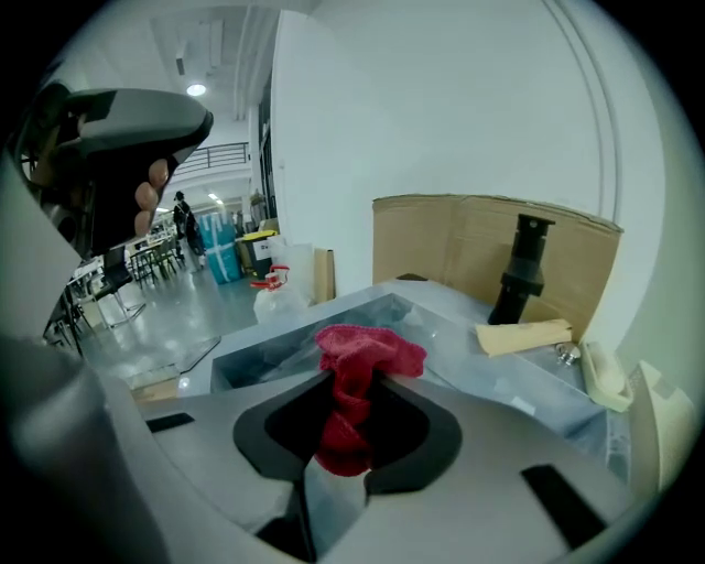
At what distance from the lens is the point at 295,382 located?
0.254ft

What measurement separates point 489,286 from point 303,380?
377 millimetres

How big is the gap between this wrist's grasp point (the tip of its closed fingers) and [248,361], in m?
0.195

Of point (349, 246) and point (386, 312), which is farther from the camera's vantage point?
point (349, 246)

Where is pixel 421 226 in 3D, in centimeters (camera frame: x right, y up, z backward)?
(17.6, 15.3, -40.1)

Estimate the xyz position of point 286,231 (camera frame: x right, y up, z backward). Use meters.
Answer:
(-0.715, 0.571, -1.662)

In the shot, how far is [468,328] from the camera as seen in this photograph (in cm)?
22.2

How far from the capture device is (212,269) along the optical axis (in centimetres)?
176.1

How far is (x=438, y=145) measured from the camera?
1.015ft

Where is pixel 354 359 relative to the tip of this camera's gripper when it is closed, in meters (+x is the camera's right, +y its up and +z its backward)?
(0.007, 0.009, 0.012)

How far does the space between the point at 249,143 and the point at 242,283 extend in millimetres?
4581

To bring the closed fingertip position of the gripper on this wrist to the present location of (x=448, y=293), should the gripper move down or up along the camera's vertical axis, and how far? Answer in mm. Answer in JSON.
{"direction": "up", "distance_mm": 35}

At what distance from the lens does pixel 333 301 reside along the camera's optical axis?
0.320m

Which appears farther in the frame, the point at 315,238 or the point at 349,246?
the point at 315,238

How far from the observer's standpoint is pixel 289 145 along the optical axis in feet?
3.666

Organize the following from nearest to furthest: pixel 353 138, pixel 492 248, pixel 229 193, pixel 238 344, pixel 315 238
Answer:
pixel 238 344, pixel 492 248, pixel 353 138, pixel 315 238, pixel 229 193

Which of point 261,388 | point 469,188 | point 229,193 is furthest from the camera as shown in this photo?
point 229,193

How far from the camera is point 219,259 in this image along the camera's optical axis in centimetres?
175.1

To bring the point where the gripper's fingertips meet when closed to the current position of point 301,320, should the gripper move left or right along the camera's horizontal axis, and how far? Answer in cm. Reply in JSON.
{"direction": "left", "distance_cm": 8.0}

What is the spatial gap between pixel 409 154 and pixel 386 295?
0.401 meters

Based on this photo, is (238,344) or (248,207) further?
(248,207)

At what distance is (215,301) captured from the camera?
1527 mm

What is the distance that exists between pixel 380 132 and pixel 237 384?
746 mm

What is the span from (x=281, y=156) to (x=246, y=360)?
6.165ft

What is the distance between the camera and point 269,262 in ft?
6.200

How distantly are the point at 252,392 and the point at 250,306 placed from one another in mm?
1641

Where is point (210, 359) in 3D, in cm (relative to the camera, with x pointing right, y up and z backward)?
(-20.0, -10.5, -17.9)
